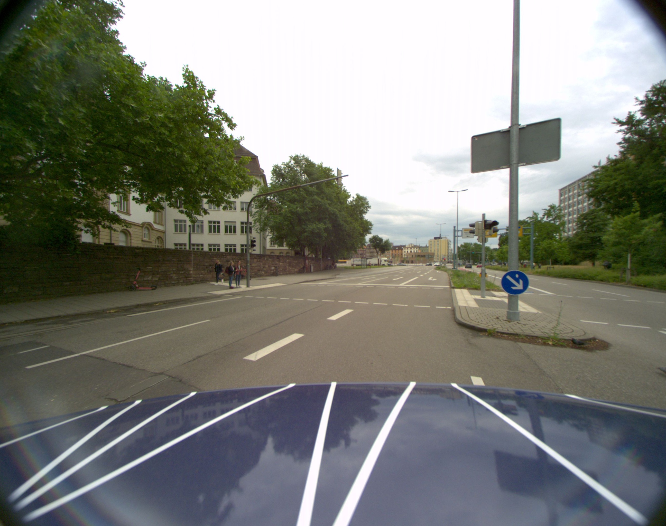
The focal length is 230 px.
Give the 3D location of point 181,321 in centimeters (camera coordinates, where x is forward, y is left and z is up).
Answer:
(702, 458, -167)

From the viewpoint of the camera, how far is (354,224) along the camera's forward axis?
120ft

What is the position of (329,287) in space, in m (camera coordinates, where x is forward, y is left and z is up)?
(15.73, 0.31, -1.48)

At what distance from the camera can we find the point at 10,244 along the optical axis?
8402 mm

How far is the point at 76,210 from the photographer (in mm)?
11322

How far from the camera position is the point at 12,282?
8.48 metres

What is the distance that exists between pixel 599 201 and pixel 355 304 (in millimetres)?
32343

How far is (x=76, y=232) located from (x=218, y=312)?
10.7 meters

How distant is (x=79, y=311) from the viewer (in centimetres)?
812

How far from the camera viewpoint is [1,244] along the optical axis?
325 inches

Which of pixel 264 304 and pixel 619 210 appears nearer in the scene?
pixel 264 304

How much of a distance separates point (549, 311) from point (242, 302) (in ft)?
38.3

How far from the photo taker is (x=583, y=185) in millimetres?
25436

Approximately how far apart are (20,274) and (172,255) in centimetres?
581

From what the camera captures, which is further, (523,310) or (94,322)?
(523,310)

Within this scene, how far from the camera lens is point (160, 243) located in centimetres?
3306

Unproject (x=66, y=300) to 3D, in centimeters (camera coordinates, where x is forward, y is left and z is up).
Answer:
(975, 1115, -147)

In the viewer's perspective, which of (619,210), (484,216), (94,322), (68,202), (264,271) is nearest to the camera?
(94,322)

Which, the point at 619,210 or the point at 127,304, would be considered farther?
the point at 619,210

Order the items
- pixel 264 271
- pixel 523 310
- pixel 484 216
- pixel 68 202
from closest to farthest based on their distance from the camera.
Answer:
pixel 523 310
pixel 484 216
pixel 68 202
pixel 264 271

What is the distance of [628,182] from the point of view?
22.0 metres

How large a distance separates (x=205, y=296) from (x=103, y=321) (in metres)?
5.11

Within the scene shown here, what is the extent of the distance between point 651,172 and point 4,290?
43130mm
